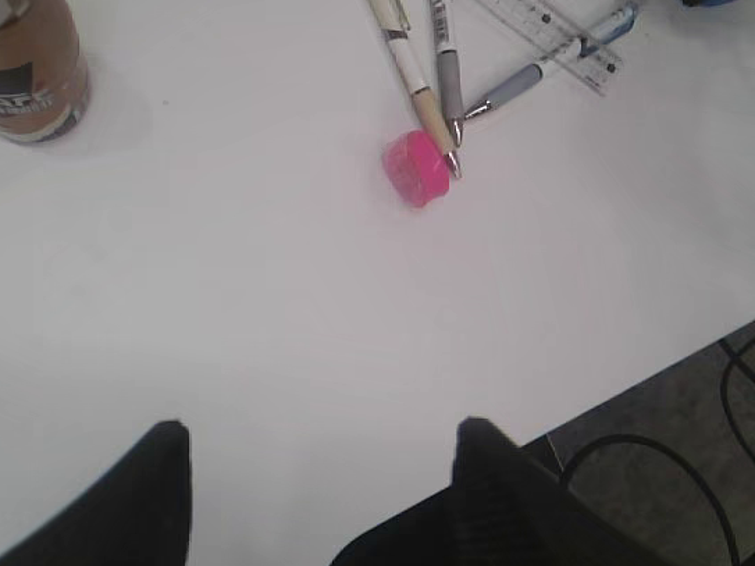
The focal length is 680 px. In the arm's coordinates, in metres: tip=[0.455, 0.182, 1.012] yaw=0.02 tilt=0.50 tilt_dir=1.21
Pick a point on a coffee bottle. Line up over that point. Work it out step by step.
Coffee bottle: pixel (6, 54)
Spot straight below the gripper: (226, 391)
Offset right in the image ≈ -0.093 m
Offset up in the image ≈ 0.134 m
Image right, in the arm's axes = (cos(yaw), sin(yaw)) = (cos(0.02), sin(0.02)) = (1.000, 0.020)
Image up, in the arm's axes = (-sin(yaw), cos(yaw)) = (-0.020, 1.000)
Move = offset right · image right + offset up · image up = -0.093 · (1.000, 0.020) + 0.134 · (-0.020, 1.000) = (-0.096, 0.132) m
Target = tip + move = (0.455, 0.182) + (-0.096, 0.132) = (0.359, 0.314) m
Length of the move = √((-0.096)² + 0.132²) = 0.163 m
Lined up before the move (within 0.02 m)? 0.163 ≥ 0.02, so no
